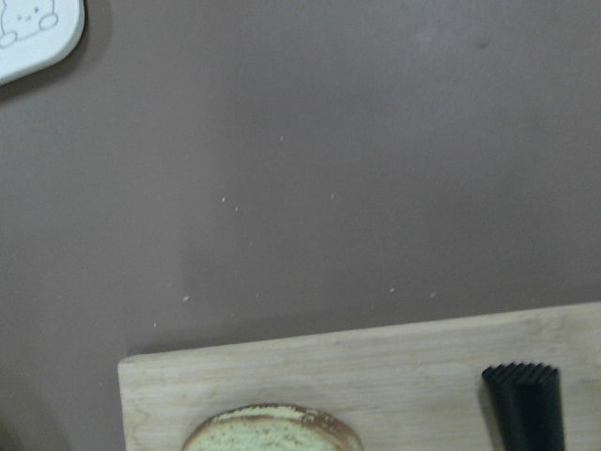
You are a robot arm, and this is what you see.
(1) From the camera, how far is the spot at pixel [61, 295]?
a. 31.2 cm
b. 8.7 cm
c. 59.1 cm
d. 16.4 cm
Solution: a
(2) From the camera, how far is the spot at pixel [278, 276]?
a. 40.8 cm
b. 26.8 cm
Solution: b
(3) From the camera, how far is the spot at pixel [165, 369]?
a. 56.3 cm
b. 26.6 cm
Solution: b
